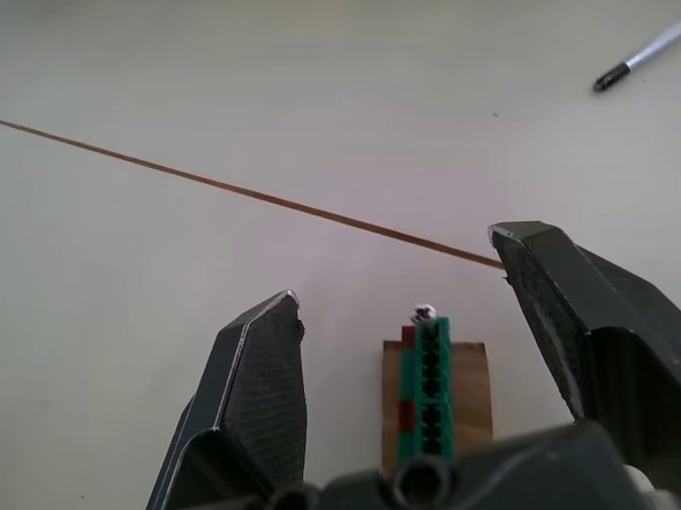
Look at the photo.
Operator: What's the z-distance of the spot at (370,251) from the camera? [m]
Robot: Around 0.142 meters
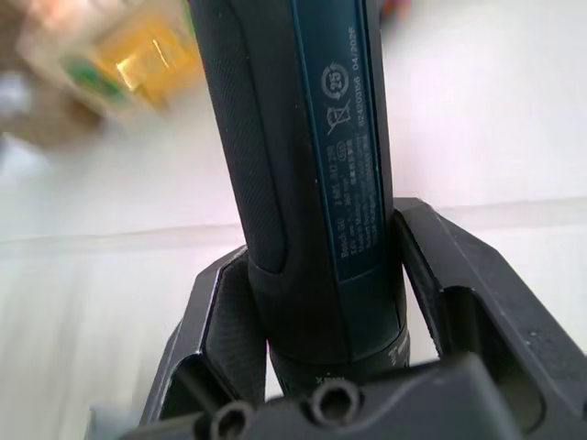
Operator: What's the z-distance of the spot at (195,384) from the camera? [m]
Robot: Around 0.061 meters
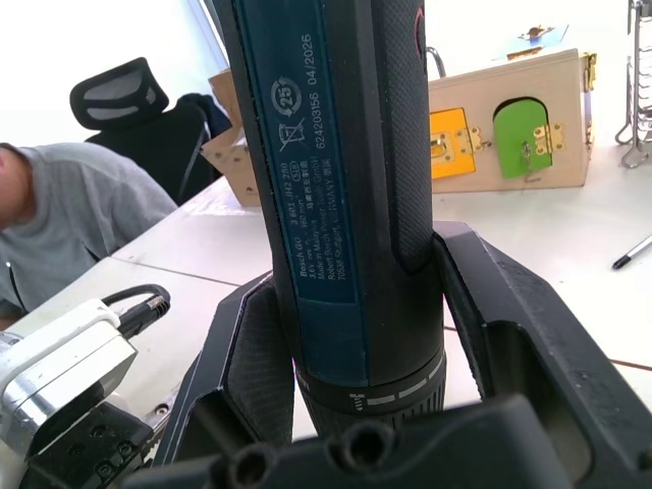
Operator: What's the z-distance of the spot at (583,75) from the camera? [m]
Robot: Around 0.321 meters
